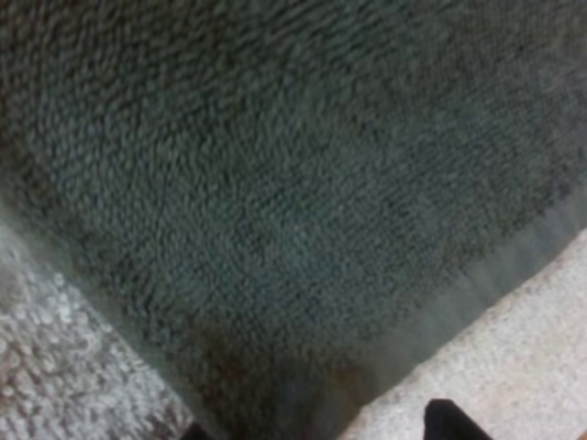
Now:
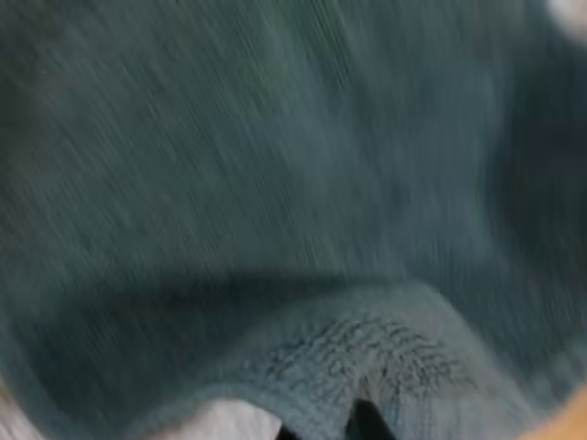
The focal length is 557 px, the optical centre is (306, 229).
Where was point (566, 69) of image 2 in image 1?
out of view
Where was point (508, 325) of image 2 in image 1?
out of view
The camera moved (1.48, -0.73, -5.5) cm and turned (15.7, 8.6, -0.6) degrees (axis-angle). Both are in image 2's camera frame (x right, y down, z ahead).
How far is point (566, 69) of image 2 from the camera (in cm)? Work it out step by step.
Same point in image 1: out of view, so can't triangulate
Depth ≈ 18.0 cm
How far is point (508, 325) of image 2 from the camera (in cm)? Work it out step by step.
Same point in image 1: out of view, so can't triangulate
Depth ≈ 17.0 cm
